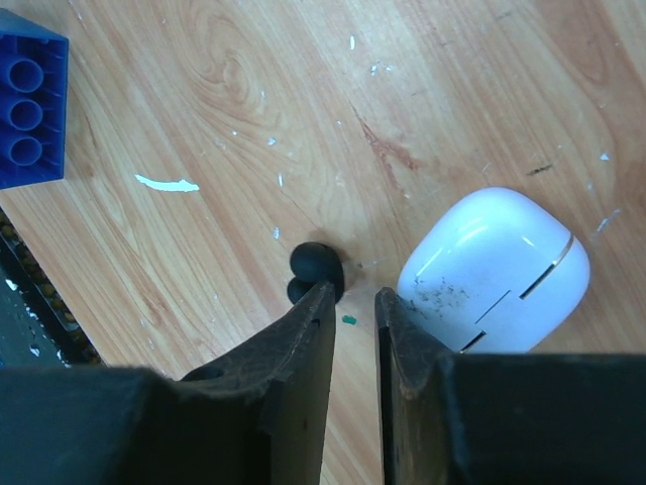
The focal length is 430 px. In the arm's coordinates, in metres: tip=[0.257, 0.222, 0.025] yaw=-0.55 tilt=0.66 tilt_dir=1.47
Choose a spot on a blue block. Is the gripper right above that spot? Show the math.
Blue block: at (8, 56)
Where the gripper would land: (366, 279)
Gap right in the image: about -0.136 m
Gap up in the image: about 0.082 m
Image right, in the arm's axes = (cos(yaw), sin(yaw)) = (cos(-0.55), sin(-0.55)) = (0.853, -0.523)
Image up, in the arm's axes = (-sin(yaw), cos(yaw)) = (0.523, 0.853)
Move = gap right * image right + gap up * image up = -0.136 * (0.853, -0.523) + 0.082 * (0.523, 0.853) = (-0.073, 0.141) m
Goal = tip + move = (0.257, 0.222) + (-0.073, 0.141) = (0.184, 0.363) m
Distance to move = sqrt((-0.073)^2 + 0.141^2) = 0.159 m
Lined up (within 0.02 m)? 0.159 >= 0.02, so no
